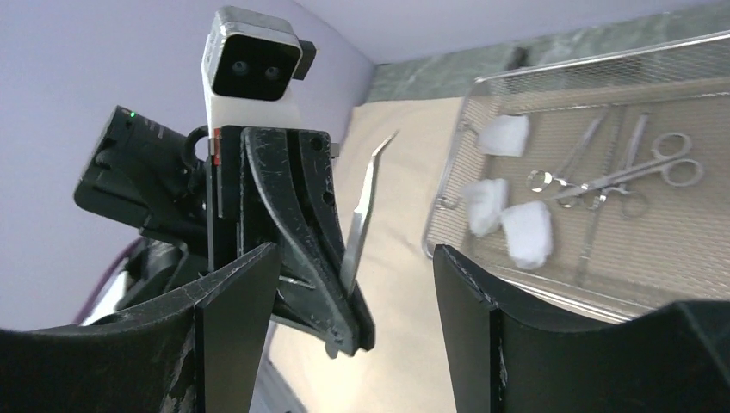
Between the spot at pixel (598, 215) and the spot at pixel (42, 37), the object deeper in the scene is the spot at pixel (42, 37).
As far as I can tell, the spot at pixel (318, 297) is 18 centimetres from the camera.
Of the spot at pixel (159, 195) and the spot at pixel (684, 64), the camera is farther from the spot at pixel (684, 64).
